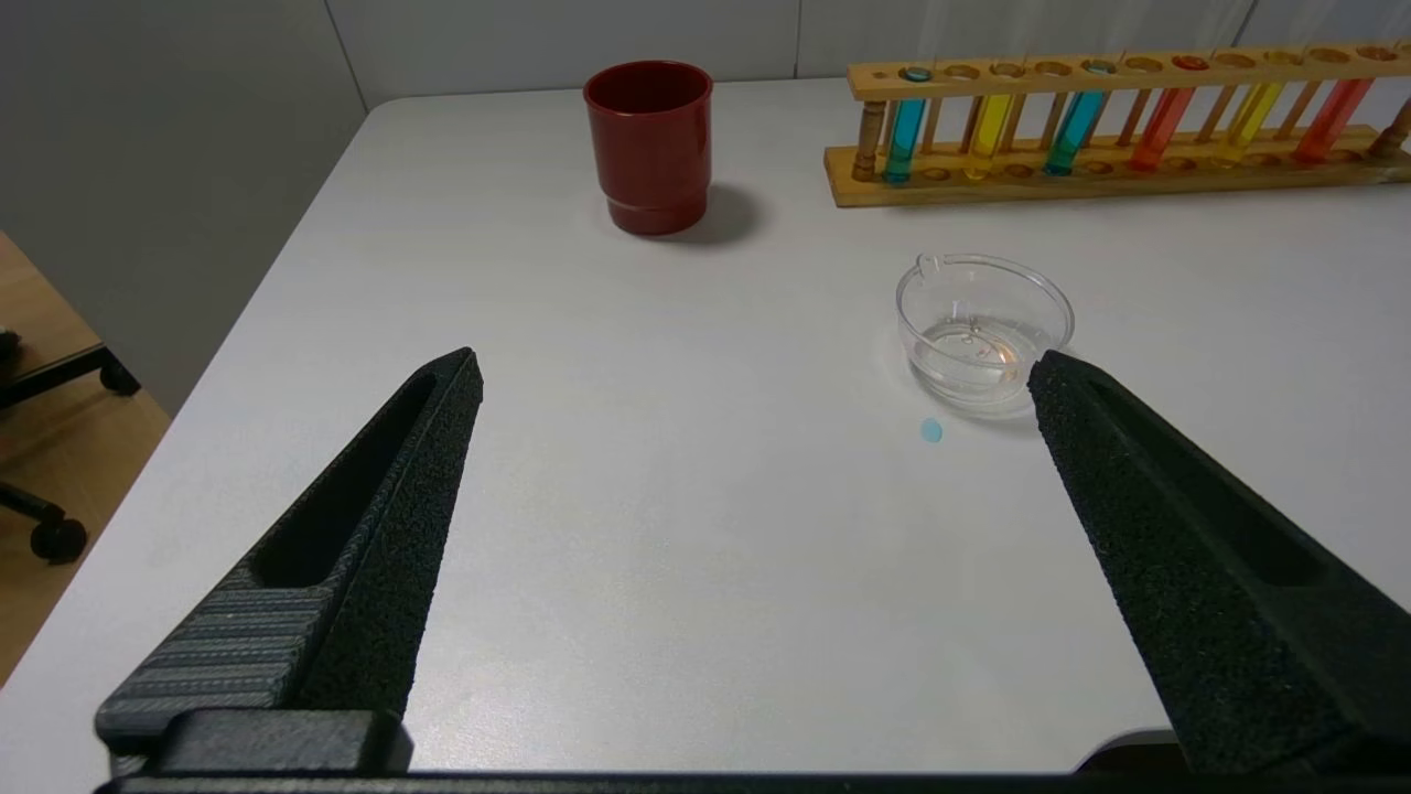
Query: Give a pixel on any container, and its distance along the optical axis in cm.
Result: (982, 261), 40.4 centimeters
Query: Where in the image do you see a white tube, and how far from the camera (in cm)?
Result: I don't see any white tube in this image.
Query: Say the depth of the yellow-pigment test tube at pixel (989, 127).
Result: 49.0 centimeters.
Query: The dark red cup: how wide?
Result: 7.5 centimeters.
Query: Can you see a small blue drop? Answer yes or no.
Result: Yes.
